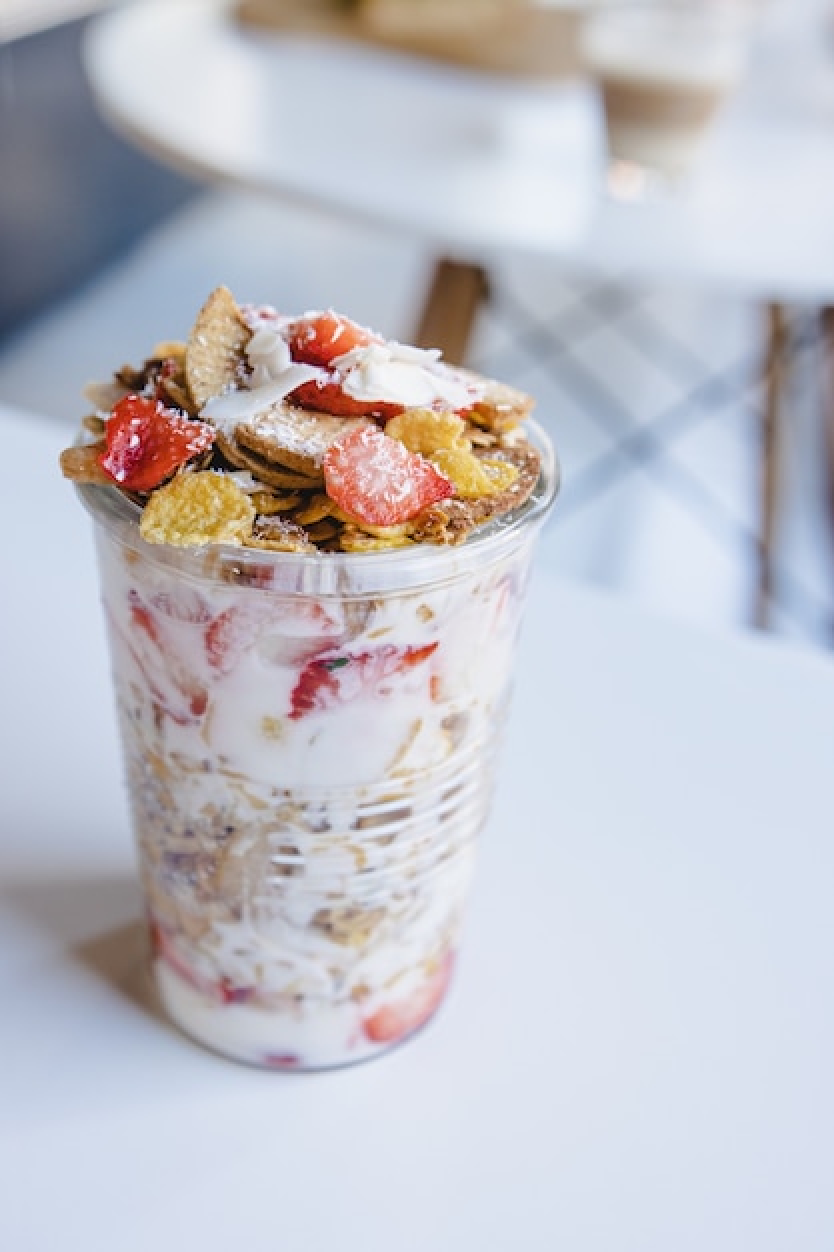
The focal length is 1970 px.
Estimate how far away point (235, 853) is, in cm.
38.5
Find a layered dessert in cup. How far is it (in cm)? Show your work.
Position in the image: (309, 661)
Endpoints: (309, 313), (309, 1069)
Apparent size = 1069 − 313 = 756 px
Physical size ≈ 14.3 cm
Depth = focal length × physical size / apparent size = 1970 × 14.3 / 756 = 37.3 cm
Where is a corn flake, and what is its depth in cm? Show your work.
Position in the image: (199, 513)
Endpoints: (143, 517), (253, 507)
Apparent size = √((253 − 143)² + (517 − 507)²) = 110 px
Physical size ≈ 1.9 cm
Depth = focal length × physical size / apparent size = 1970 × 1.9 / 110 = 34.0 cm
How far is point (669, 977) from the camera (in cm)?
42.8
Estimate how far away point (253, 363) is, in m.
0.39
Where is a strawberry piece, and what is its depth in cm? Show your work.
Position in the image: (351, 677)
Endpoints: (291, 699), (437, 645)
Apparent size = √((437 − 291)² + (699 − 645)²) = 156 px
Physical size ≈ 2.8 cm
Depth = focal length × physical size / apparent size = 1970 × 2.8 / 156 = 35.4 cm
